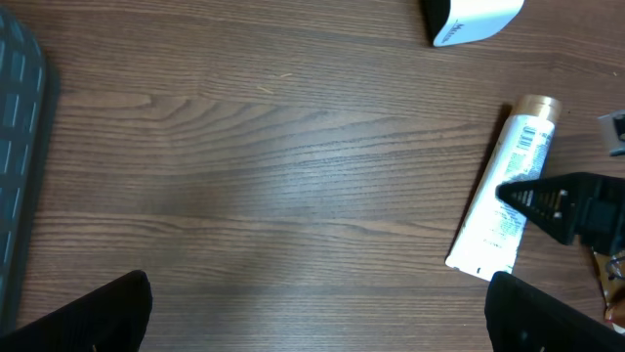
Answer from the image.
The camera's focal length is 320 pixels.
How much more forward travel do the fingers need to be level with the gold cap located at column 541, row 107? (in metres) 0.278 metres ahead.
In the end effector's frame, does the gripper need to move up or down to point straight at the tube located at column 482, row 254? Move down.
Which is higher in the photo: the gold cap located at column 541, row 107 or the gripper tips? In the photo, the gold cap located at column 541, row 107 appears higher than the gripper tips.
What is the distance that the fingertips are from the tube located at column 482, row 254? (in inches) The tube located at column 482, row 254 is 12.7 inches away.
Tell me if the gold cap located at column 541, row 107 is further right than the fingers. yes
